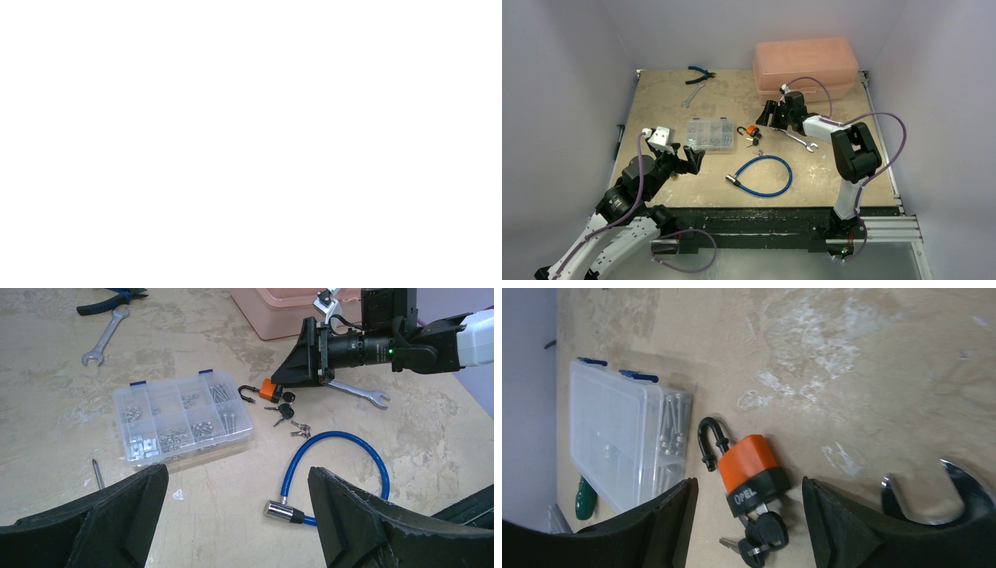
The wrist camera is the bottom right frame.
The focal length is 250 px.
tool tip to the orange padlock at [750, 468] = 1.0 cm
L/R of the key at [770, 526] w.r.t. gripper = right
